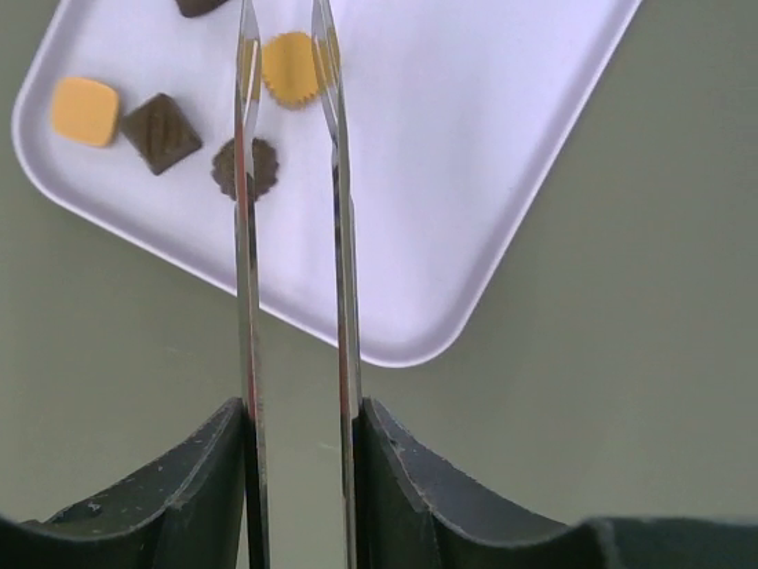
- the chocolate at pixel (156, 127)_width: 24 mm.
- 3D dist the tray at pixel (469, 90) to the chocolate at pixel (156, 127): 143 mm.
